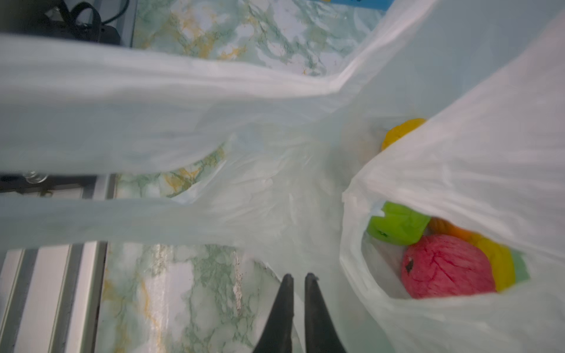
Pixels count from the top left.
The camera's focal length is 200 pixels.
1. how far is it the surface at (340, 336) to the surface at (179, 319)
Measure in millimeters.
142 millimeters
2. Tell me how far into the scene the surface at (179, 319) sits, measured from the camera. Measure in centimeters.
16.3 centimeters
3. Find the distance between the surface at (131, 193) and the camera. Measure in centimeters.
19.2 centimeters
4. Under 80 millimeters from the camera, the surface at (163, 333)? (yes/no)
No
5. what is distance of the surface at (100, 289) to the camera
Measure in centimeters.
16.0 centimeters
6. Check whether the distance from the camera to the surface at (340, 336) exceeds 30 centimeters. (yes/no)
No
